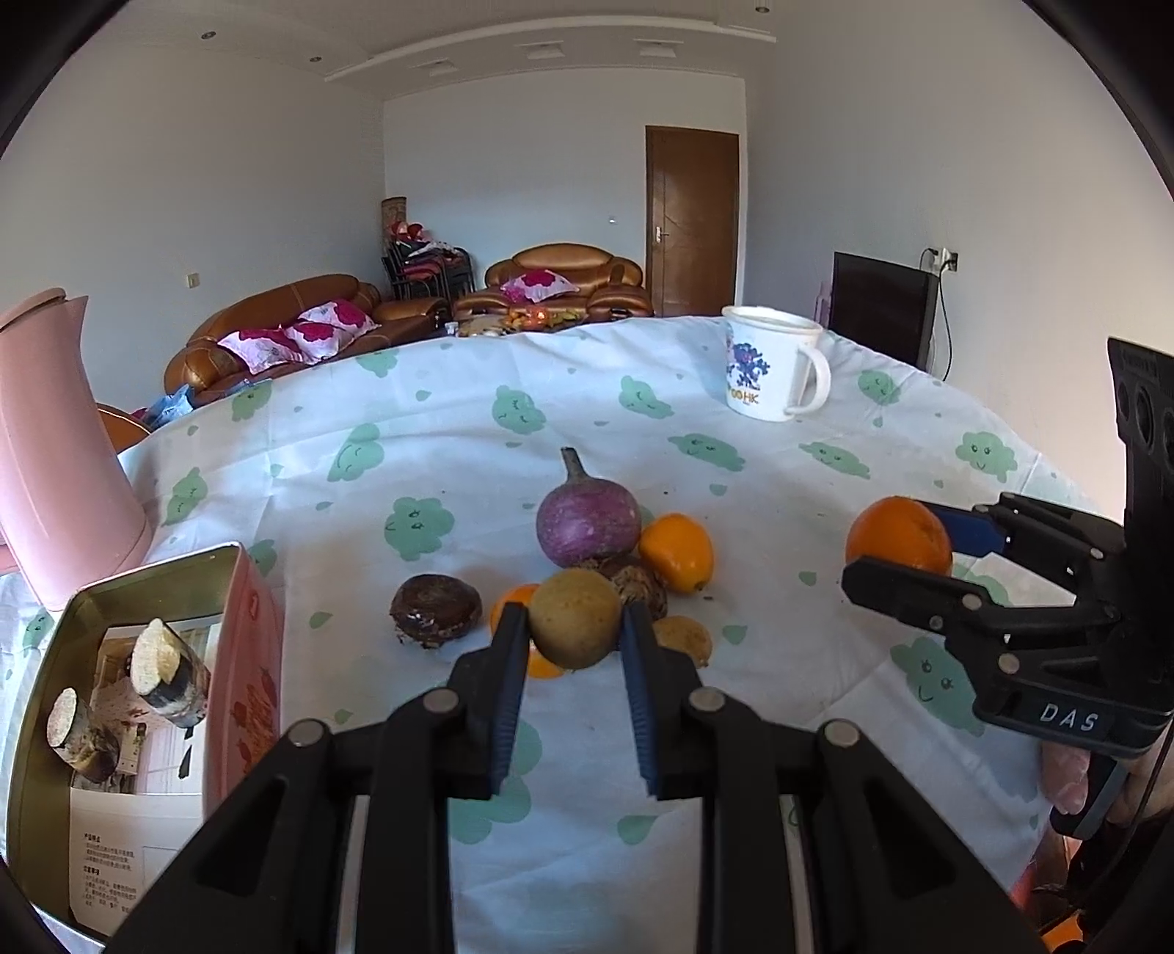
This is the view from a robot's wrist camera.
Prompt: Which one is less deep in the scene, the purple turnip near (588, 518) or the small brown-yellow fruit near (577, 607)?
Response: When the purple turnip near (588, 518) and the small brown-yellow fruit near (577, 607) are compared by distance to the camera, the closer is the small brown-yellow fruit.

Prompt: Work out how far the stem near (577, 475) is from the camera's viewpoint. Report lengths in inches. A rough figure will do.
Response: The stem near (577, 475) has a depth from the camera of 9in.

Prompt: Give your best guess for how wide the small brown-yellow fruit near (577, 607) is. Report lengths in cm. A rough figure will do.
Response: For the small brown-yellow fruit near (577, 607), the width is 2cm.

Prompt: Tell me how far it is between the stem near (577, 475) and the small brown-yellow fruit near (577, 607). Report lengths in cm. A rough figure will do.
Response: The actual distance between the stem near (577, 475) and the small brown-yellow fruit near (577, 607) is close to 12cm.

